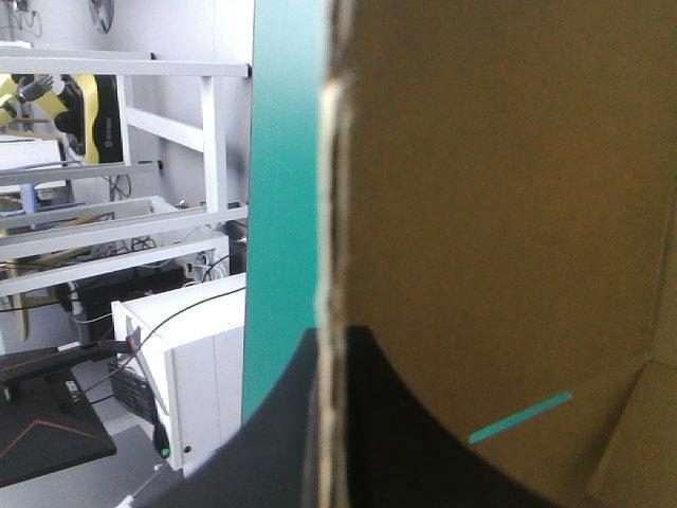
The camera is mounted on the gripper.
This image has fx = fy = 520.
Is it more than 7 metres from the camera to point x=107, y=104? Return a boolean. false
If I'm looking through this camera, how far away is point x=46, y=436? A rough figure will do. Looks like 1.4 metres.
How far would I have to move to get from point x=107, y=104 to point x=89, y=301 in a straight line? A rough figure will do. 1.4 metres or so.
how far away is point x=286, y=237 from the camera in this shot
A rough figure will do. Approximately 0.5 metres.
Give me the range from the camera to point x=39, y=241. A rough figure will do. The camera is 1.9 metres from point x=39, y=241.
